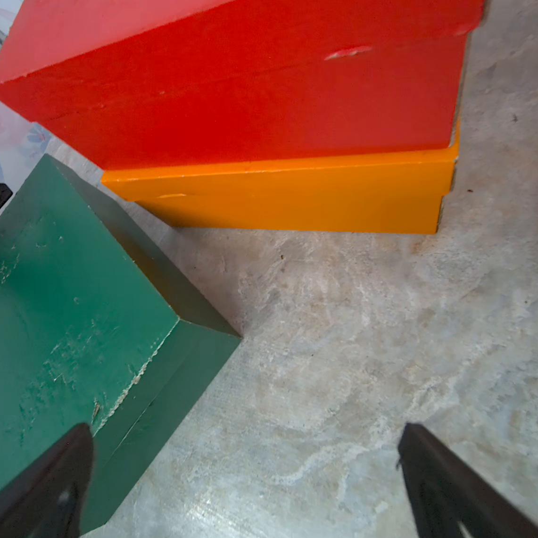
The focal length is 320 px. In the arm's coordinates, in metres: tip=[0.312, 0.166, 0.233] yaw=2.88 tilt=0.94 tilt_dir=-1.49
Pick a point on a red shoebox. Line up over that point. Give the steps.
Red shoebox: at (163, 70)
Spot straight below the gripper: (360, 419)
Gap right in the image ≈ -0.064 m
Gap up in the image ≈ 0.183 m
Image right, in the arm's axes = (cos(yaw), sin(yaw)) = (cos(2.88), sin(2.88)) = (-0.966, 0.259)
Image up, in the arm's axes = (-sin(yaw), cos(yaw)) = (-0.259, -0.966)
Move = gap right * image right + gap up * image up = -0.064 * (-0.966, 0.259) + 0.183 * (-0.259, -0.966) = (0.014, -0.193) m
Target = tip + move = (0.312, 0.166) + (0.014, -0.193) = (0.326, -0.027) m
Length of the move = sqrt(0.014^2 + (-0.193)^2) = 0.194 m
Lined up already (within 0.02 m)? 0.194 >= 0.02, so no
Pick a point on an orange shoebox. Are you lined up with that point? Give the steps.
Orange shoebox: at (361, 192)
Spot straight below the gripper: (360, 419)
Gap right in the image ≈ 0.031 m
Gap up in the image ≈ 0.158 m
Image right, in the arm's axes = (cos(yaw), sin(yaw)) = (cos(2.88), sin(2.88)) = (-0.966, 0.259)
Image up, in the arm's axes = (-sin(yaw), cos(yaw)) = (-0.259, -0.966)
Move = gap right * image right + gap up * image up = 0.031 * (-0.966, 0.259) + 0.158 * (-0.259, -0.966) = (-0.071, -0.145) m
Target = tip + move = (0.312, 0.166) + (-0.071, -0.145) = (0.241, 0.021) m
Length of the move = sqrt((-0.071)^2 + (-0.145)^2) = 0.161 m
Lined up (within 0.02 m)? 0.161 >= 0.02, so no
